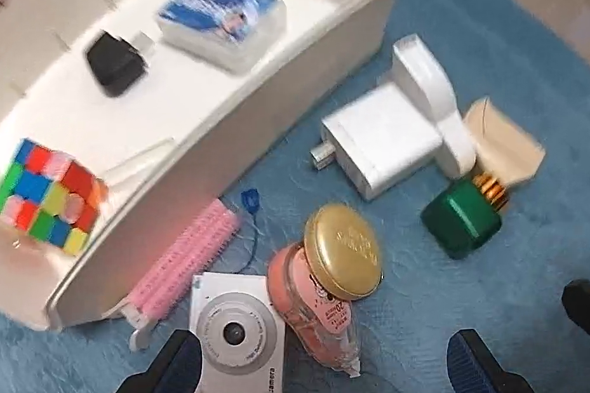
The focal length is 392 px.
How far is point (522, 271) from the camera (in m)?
0.23
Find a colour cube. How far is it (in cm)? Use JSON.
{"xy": [48, 198], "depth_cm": 19.0}
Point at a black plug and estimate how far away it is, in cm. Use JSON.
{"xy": [115, 62], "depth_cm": 24.6}
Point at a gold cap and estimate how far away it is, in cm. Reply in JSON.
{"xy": [343, 253], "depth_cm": 19.9}
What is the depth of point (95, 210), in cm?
23.3
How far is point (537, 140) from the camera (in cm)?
25.1
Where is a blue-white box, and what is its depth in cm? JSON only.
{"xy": [222, 21], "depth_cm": 23.8}
